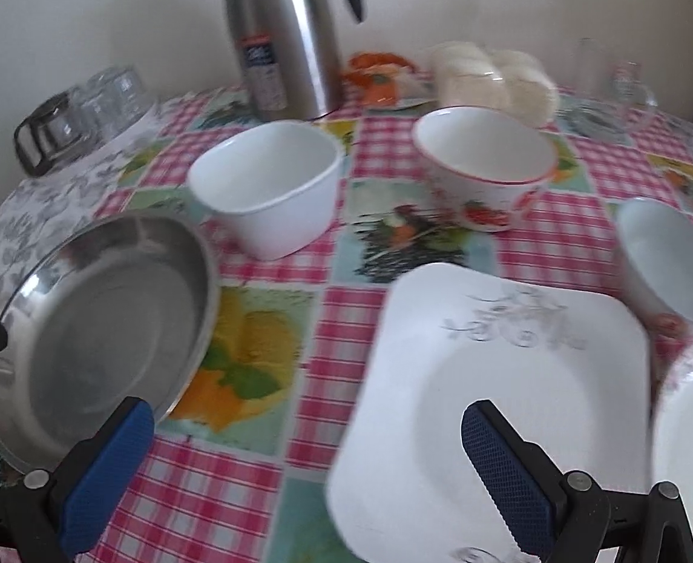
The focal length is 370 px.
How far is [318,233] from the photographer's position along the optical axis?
28.5 cm

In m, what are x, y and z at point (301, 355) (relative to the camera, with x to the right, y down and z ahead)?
(-0.028, 0.045, 0.226)

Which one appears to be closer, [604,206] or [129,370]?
[129,370]

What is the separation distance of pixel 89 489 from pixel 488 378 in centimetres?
19.6

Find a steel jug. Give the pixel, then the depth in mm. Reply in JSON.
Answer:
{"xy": [282, 26], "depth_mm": 333}

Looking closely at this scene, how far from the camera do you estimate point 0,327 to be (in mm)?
127

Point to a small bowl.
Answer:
[673, 264]

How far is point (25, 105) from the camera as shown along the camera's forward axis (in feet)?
1.894

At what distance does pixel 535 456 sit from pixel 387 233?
0.738 feet

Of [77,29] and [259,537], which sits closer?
[259,537]

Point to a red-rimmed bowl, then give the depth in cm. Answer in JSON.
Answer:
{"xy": [485, 166], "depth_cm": 30.5}

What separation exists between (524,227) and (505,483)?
0.801 ft

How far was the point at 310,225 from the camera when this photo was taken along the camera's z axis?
265 mm

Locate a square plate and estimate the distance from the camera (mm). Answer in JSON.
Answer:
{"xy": [434, 430], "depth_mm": 182}

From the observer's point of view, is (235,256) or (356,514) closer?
(356,514)

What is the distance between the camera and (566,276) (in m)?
0.244

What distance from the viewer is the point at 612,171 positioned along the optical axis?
315 millimetres

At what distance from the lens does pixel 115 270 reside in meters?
0.287

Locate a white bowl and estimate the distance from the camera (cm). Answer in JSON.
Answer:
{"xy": [265, 186], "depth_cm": 32.0}

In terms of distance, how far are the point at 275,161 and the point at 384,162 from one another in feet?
0.345

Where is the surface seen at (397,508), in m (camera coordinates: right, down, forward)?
(0.026, 0.104, 0.148)

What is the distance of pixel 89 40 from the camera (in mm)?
485
